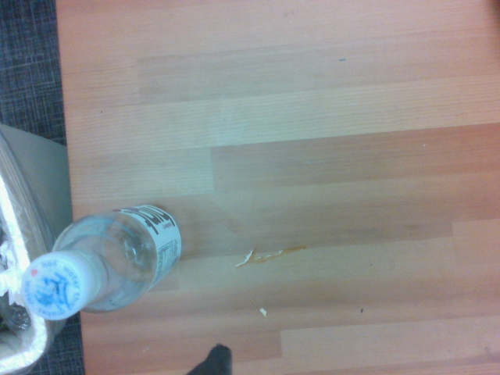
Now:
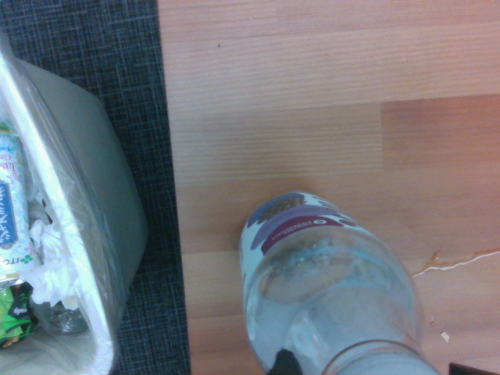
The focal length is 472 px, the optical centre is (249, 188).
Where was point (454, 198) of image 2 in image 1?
[263, 211]
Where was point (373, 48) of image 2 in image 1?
[203, 111]
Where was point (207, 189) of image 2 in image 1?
[93, 206]
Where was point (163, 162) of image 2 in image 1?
hidden
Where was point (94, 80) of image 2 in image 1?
hidden
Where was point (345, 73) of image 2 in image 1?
[185, 128]
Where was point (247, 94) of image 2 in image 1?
[120, 142]
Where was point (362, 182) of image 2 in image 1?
[199, 200]
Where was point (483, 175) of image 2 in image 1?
[283, 195]
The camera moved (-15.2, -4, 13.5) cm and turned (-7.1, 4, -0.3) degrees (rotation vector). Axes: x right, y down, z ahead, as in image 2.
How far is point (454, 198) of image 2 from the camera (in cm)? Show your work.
Same point in image 1: (263, 211)
Lens distortion: small
Without the rotation = (263, 211) rotated by (7.1, -4, 0.3) degrees = (230, 152)
Shift in x = 230 − 454 = -224 px
Pixels from centre = 230 − 249 = -19 px
Depth = (focal length × move right − pixels from centre × move ahead) / shift = (472 × (-15.2) − (-19) × 13.5) / (-224) = (-7174.4 − (-256.5)) / (-224) = -6917.9 / (-224) = 30.9 cm
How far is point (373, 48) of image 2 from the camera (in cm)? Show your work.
Same point in image 1: (203, 111)
Lens distortion: small
Without the rotation = (203, 111) rotated by (7.1, -4, 0.3) degrees = (168, 48)
Shift in x = 168 − 373 = -205 px
Pixels from centre = 168 − 249 = -81 px
Depth = (focal length × move right − pixels from centre × move ahead) / shift = (472 × (-15.2) − (-81) × 13.5) / (-205) = (-7174.4 − (-1093.5)) / (-205) = -6080.9 / (-205) = 29.7 cm
